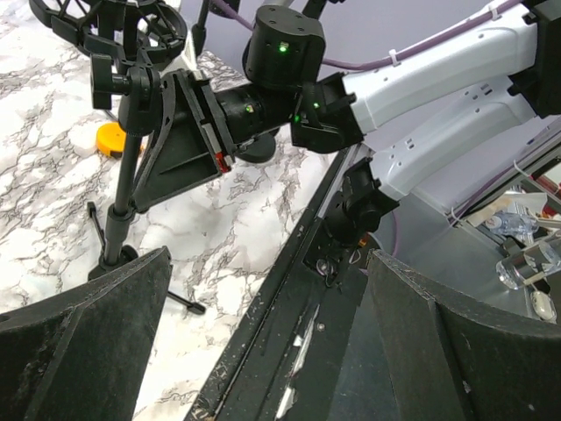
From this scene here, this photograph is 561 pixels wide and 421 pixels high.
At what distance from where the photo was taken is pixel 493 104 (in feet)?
1.264

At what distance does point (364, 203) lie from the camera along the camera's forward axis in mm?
499

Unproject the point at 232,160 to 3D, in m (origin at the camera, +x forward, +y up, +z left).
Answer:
(0.325, 0.051, 0.047)

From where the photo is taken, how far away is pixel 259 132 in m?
0.368

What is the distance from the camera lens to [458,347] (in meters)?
0.072

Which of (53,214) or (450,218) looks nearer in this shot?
(53,214)

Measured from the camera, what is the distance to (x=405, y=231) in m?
0.705

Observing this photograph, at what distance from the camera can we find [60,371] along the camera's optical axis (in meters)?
0.075

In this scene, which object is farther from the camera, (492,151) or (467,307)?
(492,151)

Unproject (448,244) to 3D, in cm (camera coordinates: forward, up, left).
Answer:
(74.6, -6.5, -36.1)

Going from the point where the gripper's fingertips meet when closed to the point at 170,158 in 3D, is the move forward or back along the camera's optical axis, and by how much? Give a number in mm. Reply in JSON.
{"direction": "forward", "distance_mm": 153}

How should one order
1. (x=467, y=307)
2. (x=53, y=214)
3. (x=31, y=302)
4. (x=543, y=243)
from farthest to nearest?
(x=543, y=243) > (x=53, y=214) > (x=31, y=302) > (x=467, y=307)

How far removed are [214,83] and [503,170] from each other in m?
0.628

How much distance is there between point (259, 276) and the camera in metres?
0.493

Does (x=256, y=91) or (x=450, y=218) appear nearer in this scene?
(x=256, y=91)

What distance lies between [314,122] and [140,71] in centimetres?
21.1

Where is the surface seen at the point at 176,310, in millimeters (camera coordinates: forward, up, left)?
(413, -115, 128)

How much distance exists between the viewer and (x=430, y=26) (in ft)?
2.044

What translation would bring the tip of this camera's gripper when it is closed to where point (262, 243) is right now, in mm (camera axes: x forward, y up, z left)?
(380, -25, 25)

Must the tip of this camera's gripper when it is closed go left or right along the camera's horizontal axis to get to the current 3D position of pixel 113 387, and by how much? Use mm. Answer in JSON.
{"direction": "left", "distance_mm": 43}

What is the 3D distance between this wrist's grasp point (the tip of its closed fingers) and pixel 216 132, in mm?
202

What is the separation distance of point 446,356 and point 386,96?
33.8 cm

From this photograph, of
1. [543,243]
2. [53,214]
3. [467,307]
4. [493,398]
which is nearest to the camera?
[493,398]

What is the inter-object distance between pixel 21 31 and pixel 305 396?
70.8 centimetres

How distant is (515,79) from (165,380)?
49.7cm

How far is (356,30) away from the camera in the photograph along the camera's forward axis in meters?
0.674

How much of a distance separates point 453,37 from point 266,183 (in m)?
0.356
